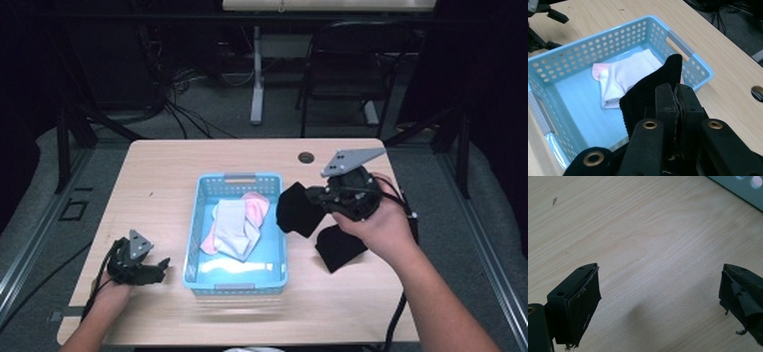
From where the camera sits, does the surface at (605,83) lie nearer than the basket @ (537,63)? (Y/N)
N
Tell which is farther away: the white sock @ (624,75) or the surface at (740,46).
The surface at (740,46)
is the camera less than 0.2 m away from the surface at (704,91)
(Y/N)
N
